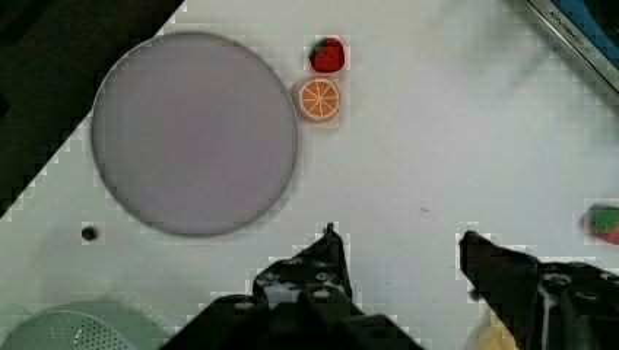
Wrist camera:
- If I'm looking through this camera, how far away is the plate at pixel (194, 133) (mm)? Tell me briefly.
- Estimated at 509 mm.
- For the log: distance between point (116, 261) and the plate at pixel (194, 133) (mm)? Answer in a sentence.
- I get 179 mm.
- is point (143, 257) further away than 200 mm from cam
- yes
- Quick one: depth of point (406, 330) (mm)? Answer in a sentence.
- The camera is 534 mm from point (406, 330).
